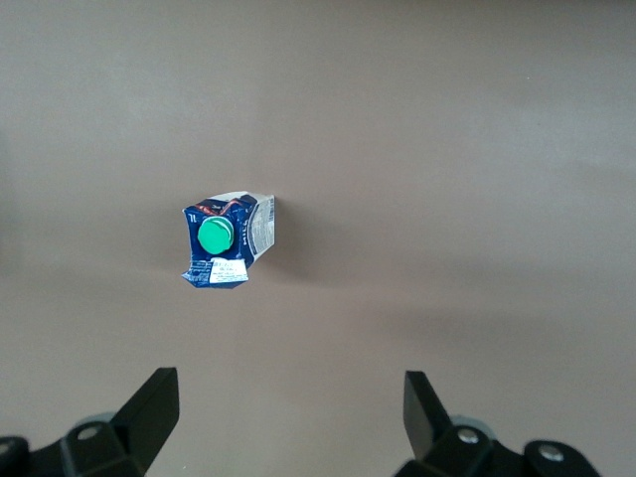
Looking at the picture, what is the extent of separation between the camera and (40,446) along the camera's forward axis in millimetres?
623

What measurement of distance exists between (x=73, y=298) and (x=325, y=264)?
383mm

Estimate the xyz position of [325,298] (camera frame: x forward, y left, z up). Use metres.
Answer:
(0.567, -0.007, -0.086)

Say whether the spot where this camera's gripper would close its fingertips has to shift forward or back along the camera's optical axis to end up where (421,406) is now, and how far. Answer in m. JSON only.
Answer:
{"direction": "back", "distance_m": 0.043}

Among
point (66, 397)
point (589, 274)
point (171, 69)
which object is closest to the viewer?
point (171, 69)

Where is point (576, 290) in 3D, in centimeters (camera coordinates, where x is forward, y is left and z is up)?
(55.9, -37.6, -7.4)

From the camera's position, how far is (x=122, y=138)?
0.526m

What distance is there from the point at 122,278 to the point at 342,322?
0.332 meters

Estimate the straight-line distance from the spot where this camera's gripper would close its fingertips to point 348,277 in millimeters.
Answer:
400

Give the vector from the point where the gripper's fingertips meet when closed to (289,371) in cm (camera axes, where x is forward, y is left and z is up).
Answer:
(42.7, 3.7, -14.2)

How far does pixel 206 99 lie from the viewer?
515 mm

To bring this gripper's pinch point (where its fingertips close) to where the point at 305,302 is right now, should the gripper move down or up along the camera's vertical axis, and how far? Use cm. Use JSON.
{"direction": "down", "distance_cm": 3.3}

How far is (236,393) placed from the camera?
0.600 m

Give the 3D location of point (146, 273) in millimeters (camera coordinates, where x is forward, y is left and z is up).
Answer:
(564, 256, -50)

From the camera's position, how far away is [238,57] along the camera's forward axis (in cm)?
50.4

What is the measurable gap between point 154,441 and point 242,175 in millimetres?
435

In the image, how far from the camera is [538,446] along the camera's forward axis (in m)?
0.100

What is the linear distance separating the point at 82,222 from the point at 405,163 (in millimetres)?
467

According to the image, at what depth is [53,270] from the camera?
0.565 meters

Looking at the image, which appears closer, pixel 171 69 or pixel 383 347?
pixel 171 69

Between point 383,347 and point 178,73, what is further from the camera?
point 383,347

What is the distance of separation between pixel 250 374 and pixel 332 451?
18.7 cm

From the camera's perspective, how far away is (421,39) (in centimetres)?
49.7

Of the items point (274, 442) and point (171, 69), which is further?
point (274, 442)

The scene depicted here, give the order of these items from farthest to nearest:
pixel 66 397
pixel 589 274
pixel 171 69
pixel 66 397 > pixel 589 274 > pixel 171 69

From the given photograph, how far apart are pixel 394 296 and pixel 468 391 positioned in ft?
0.643

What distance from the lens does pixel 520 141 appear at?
52.0cm
